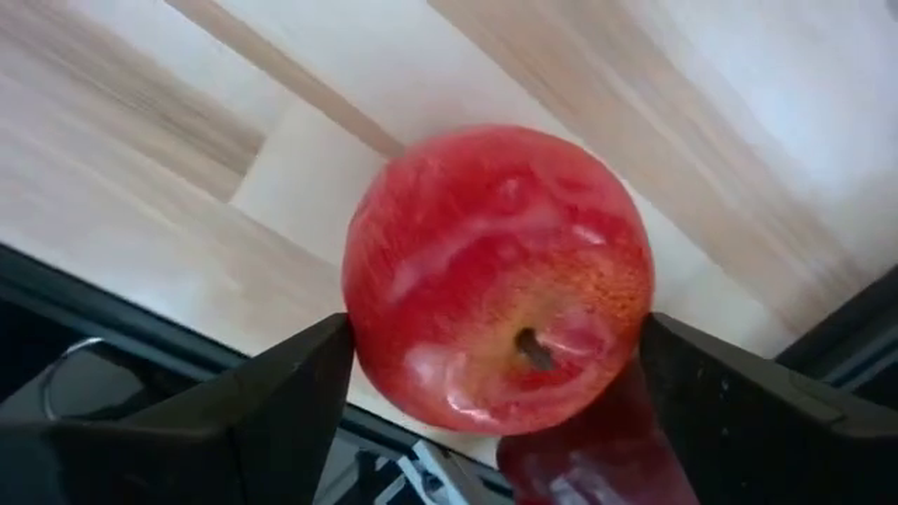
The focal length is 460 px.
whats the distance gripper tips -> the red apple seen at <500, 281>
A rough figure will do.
1 inch
